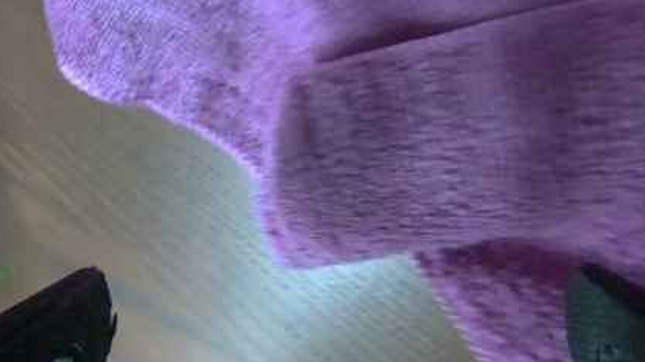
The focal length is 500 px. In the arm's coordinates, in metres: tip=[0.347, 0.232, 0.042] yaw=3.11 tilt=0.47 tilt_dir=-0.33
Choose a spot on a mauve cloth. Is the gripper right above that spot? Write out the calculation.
Mauve cloth: at (490, 37)
Going straight down, the gripper lands at: (379, 240)
Error right in the picture: about 0.020 m
Error up in the picture: about 0.048 m
Picture right, in the arm's axes = (cos(yaw), sin(yaw)) = (cos(3.11), sin(3.11)) = (-1.000, 0.032)
Picture up, in the arm's axes = (-sin(yaw), cos(yaw)) = (-0.032, -1.000)
Move = error right * picture right + error up * picture up = 0.020 * (-1.000, 0.032) + 0.048 * (-0.032, -1.000) = (-0.022, -0.047) m
Target = tip + move = (0.347, 0.232) + (-0.022, -0.047) = (0.325, 0.185) m
Distance to move = sqrt((-0.022)^2 + (-0.047)^2) = 0.052 m
Lined up (within 0.02 m)? 0.052 >= 0.02, so no
